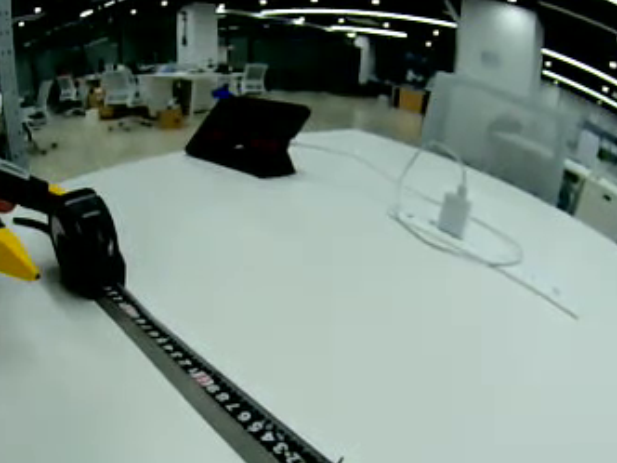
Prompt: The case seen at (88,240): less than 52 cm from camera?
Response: yes

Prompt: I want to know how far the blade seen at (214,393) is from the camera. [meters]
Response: That's 0.216 m.

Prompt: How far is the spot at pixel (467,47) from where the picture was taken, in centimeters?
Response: The depth is 492.4 cm.

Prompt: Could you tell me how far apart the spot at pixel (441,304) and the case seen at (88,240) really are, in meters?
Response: My estimate is 0.326 m.

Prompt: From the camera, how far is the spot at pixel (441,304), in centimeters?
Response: Its depth is about 36.8 cm.

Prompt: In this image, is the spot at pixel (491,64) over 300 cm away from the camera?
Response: yes

